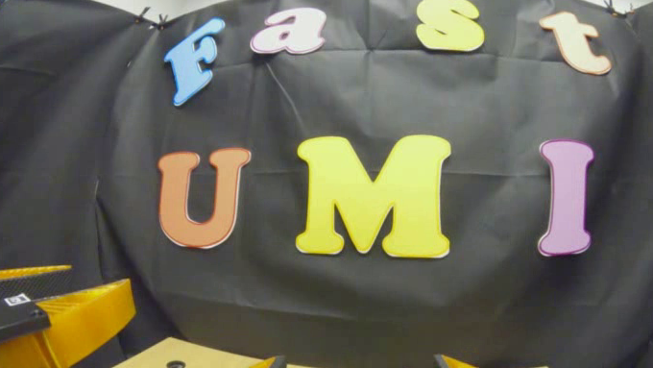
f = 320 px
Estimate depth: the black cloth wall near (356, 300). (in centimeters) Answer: 64.6
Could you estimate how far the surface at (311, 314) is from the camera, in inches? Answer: 26.2
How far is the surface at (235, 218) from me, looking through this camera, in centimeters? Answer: 74.5
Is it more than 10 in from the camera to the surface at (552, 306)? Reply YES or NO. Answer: YES.
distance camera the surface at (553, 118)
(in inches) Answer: 24.9
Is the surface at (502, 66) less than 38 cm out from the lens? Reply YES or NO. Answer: NO.
